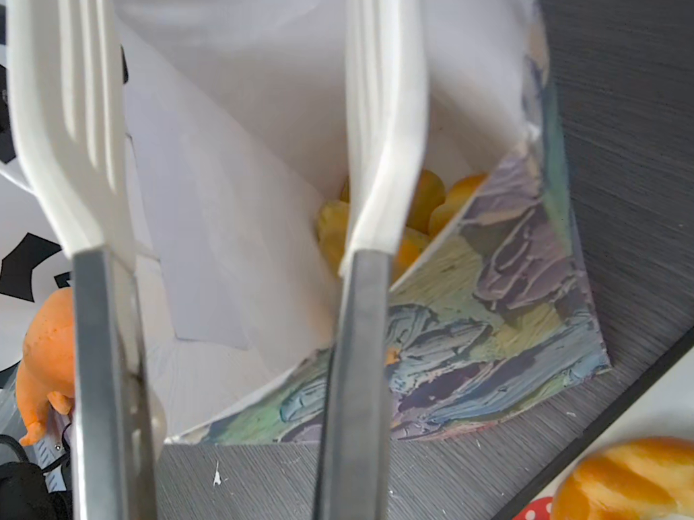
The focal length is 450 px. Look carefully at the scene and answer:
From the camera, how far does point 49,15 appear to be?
0.065 metres

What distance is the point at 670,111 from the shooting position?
0.345m

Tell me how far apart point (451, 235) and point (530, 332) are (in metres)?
0.085

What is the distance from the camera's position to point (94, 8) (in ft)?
0.252

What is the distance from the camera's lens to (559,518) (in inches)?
11.10

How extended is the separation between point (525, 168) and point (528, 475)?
10.54 inches

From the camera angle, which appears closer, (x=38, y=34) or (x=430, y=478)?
(x=38, y=34)

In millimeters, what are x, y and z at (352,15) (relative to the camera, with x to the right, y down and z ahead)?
(0, -43, 89)

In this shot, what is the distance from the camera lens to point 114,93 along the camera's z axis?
0.080m

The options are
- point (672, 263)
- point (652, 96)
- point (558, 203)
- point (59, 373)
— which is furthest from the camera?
point (59, 373)

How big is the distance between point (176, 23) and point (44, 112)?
0.659 ft

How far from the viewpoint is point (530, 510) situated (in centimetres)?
29.8

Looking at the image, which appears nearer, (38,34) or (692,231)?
(38,34)

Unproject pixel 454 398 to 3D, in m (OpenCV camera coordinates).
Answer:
(0.042, 0.055, 0.202)

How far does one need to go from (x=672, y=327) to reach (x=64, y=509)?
504 millimetres

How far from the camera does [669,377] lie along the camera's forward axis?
11.65 inches

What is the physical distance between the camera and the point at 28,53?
0.061m

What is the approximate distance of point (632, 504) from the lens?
27.1 cm

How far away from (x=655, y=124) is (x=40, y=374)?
1.927ft

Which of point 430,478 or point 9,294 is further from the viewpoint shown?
point 9,294

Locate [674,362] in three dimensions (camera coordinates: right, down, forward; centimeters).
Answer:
(17.1, 5.4, 29.6)

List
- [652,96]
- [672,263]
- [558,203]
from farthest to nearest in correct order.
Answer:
[652,96]
[672,263]
[558,203]

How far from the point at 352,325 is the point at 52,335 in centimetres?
51.0
